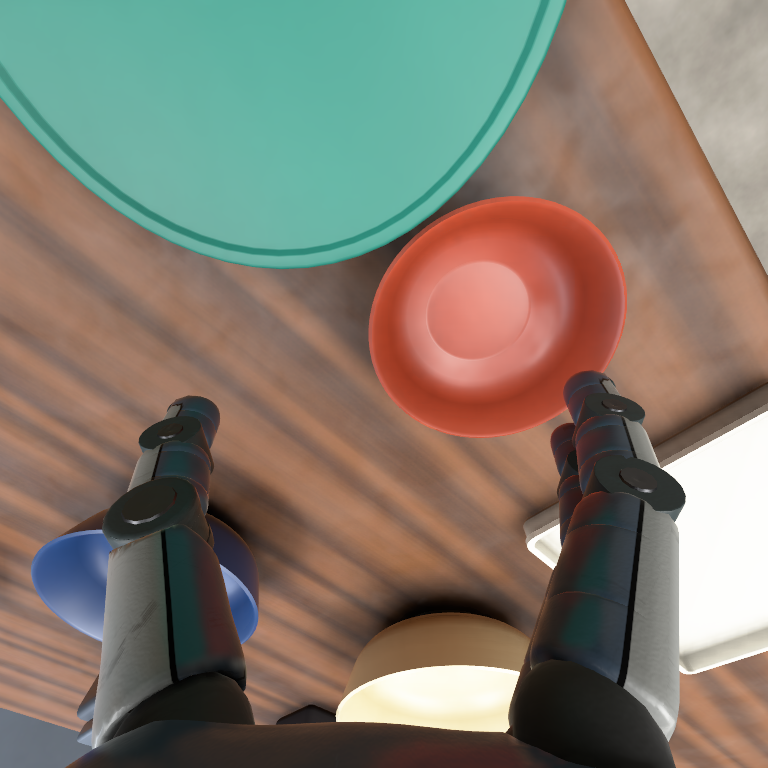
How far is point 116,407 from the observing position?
0.230m

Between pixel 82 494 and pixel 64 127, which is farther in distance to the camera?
pixel 82 494

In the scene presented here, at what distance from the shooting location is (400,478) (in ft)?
0.830

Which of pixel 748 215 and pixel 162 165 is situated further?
pixel 748 215

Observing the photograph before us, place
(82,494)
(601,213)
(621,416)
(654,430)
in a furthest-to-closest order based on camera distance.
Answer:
1. (82,494)
2. (654,430)
3. (601,213)
4. (621,416)

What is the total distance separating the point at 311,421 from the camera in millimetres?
231

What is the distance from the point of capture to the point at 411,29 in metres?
0.104

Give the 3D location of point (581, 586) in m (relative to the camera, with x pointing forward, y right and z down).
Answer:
(0.050, 0.028, 0.029)

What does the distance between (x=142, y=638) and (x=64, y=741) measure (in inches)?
109.68

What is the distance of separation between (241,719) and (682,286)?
0.786 ft

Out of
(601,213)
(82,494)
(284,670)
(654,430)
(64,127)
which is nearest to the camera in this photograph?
(64,127)

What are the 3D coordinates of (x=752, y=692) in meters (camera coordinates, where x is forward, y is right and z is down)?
(0.391, 0.405, 0.339)

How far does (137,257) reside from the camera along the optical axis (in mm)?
184

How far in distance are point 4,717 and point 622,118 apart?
2.868 m

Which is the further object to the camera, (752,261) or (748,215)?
(748,215)

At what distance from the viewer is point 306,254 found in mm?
133

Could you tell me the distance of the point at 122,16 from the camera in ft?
0.341

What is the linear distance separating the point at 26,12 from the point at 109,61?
23mm

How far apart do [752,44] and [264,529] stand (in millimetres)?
1310

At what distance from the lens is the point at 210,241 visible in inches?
5.22

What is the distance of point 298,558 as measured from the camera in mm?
300

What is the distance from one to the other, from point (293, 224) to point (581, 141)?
0.428 feet

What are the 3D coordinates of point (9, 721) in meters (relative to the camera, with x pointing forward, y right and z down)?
(1.630, -1.714, 1.545)
